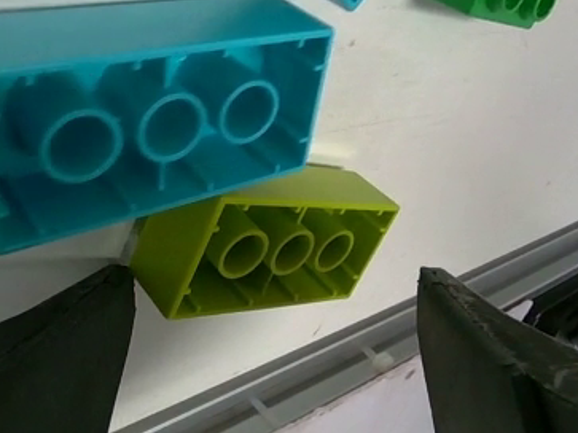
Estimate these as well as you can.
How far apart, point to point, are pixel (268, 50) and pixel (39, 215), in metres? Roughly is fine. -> 0.05 m
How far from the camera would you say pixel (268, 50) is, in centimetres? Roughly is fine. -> 11 cm
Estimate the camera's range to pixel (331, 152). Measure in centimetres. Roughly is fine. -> 17 cm
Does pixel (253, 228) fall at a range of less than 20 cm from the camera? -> Yes
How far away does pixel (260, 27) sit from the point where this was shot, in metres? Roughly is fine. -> 0.11 m
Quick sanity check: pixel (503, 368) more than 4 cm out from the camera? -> Yes
